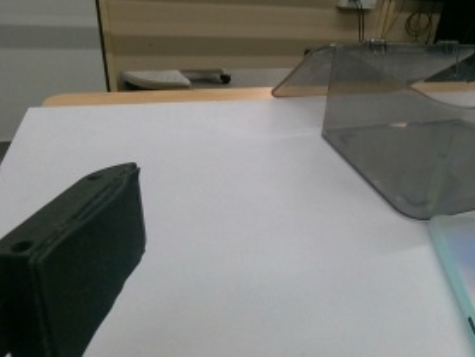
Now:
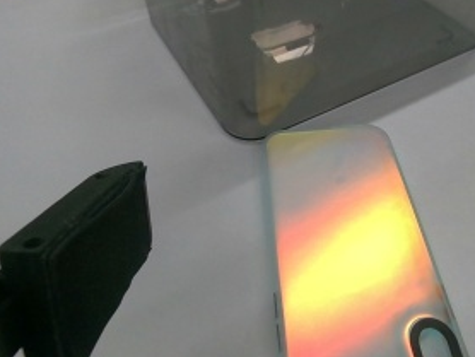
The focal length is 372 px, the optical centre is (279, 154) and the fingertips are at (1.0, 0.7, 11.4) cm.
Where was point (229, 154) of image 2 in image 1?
[403, 227]
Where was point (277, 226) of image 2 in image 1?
[460, 274]
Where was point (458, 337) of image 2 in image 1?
out of view
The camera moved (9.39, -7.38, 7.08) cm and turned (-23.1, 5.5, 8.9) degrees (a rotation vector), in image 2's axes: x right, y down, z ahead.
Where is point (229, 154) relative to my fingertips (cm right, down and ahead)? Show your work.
Same point in image 1: (403, 227)
Lens distortion: small
Without the rotation = (403, 227) rotated by (23.1, -5.5, -8.9) degrees = (363, 58)
Parallax in x = 363 - 229 = 134 px
Pixels from centre = 363 - 279 = 84 px
Depth = (focal length * move right - pixels from centre * move ahead) / parallax = (372 * 9.39 - 84 * 7.08) / 134 = (3493.08 - 594.72) / 134 = 2898.36 / 134 = 21.6 cm
Right of the camera = (x - centre x) * depth / focal length = (229 - 279) * 21.6 / 372 = -2.9 cm
Down from the camera = (y - centre y) * depth / focal length = (154 - 154) * 21.6 / 372 = 0.0 cm
From the fingertips = (right, down, depth) - fingertips = (-2.9, 0.0, 21.6) - (1.0, 0.7, 11.4) = (-3.9, -0.7, 10.2) cm
If I closed now, would that point be between the fingertips? no
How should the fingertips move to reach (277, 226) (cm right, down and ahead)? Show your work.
Same point in image 1: (460, 274)
Lens distortion: small
Without the rotation = (460, 274) rotated by (23.1, -5.5, -8.9) degrees = (417, 94)
Parallax in x = 417 - 277 = 140 px
Pixels from centre = 417 - 279 = 138 px
Depth = (focal length * move right - pixels from centre * move ahead) / parallax = (372 * 9.39 - 138 * 7.08) / 140 = (3493.08 - 977.04) / 140 = 2516.04 / 140 = 18.0 cm
Right of the camera = (x - centre x) * depth / focal length = (277 - 279) * 18.0 / 372 = -0.1 cm
Down from the camera = (y - centre y) * depth / focal length = (226 - 154) * 18.0 / 372 = 3.5 cm
From the fingertips = (right, down, depth) - fingertips = (-0.1, 3.5, 18.0) - (1.0, 0.7, 11.4) = (-1.1, 2.8, 6.6) cm
If I closed now, would that point be between the fingertips? no
